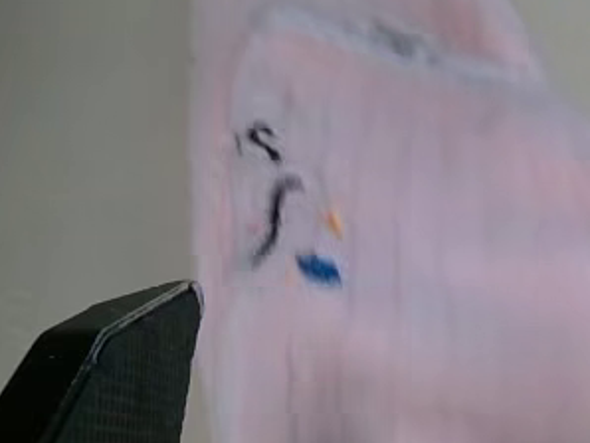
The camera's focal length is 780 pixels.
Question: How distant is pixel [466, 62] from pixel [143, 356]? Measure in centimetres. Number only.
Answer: 21.9

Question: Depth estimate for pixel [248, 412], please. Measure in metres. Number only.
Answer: 0.189

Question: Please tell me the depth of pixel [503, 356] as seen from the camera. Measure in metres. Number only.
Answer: 0.197

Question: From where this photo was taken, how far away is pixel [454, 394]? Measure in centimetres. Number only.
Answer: 19.4

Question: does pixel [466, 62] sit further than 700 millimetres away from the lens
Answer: No

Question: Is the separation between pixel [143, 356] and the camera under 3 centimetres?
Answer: No

